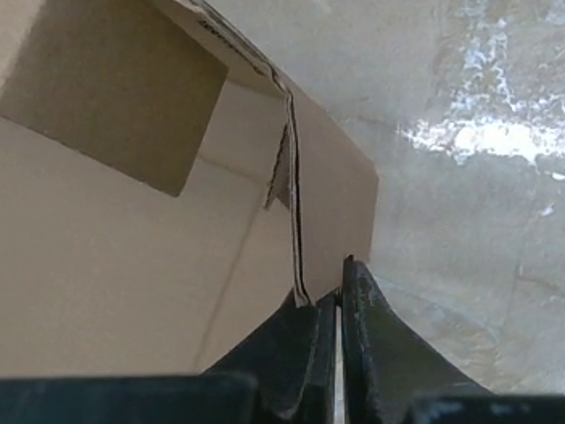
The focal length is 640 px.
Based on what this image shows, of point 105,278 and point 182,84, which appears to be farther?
point 105,278

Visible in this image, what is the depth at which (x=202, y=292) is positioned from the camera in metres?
0.232

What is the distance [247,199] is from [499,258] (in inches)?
3.63

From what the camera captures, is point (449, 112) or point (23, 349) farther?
point (23, 349)

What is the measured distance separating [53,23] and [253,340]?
5.5 cm

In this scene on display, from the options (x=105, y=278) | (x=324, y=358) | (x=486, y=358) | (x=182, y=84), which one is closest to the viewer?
(x=324, y=358)

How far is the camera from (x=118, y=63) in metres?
0.117

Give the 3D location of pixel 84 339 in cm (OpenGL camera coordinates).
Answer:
(-7.3, -4.7, -24.5)

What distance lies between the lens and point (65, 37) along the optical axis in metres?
0.098

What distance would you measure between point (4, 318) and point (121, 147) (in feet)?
0.498

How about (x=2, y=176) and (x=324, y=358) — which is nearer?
(x=324, y=358)

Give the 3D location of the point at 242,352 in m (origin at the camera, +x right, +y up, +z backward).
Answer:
(-0.006, -0.020, -0.091)

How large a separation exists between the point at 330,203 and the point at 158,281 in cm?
11.6

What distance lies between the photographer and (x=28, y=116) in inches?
3.85

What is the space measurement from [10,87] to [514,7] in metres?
0.185

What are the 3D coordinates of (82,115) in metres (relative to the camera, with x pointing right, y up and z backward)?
(-0.034, 0.017, -0.113)

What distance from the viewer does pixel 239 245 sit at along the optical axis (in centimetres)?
22.8

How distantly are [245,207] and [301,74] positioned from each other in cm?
5.8

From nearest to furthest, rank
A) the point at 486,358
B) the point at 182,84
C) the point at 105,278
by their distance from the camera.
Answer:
the point at 182,84 → the point at 486,358 → the point at 105,278

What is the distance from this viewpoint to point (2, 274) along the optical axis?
25.5cm

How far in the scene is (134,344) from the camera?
0.240 metres

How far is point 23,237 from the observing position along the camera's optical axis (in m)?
0.252

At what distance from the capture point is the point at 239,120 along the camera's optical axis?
22.1 cm
